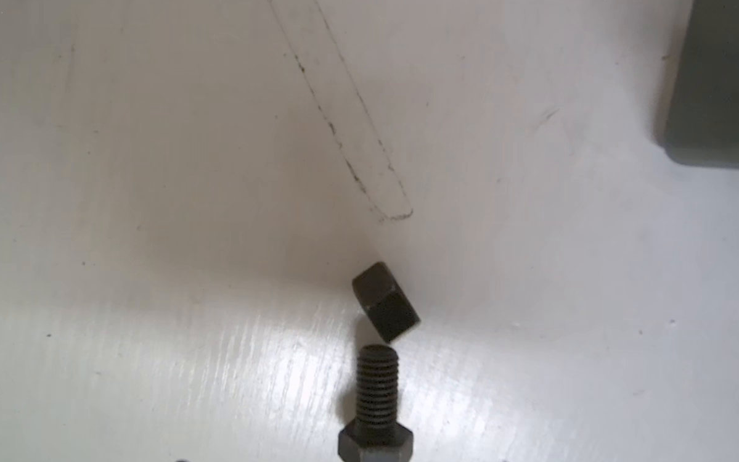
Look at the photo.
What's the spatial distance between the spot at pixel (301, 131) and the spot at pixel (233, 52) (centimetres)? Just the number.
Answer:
2.7
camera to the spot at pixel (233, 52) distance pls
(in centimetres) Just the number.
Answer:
11.7
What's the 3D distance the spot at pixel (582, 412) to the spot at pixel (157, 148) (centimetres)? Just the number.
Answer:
16.4
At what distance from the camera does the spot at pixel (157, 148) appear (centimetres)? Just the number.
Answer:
11.9
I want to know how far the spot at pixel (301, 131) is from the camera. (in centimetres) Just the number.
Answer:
12.3
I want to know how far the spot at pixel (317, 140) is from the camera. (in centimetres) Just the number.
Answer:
12.4
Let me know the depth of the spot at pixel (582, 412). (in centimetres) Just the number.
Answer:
14.9
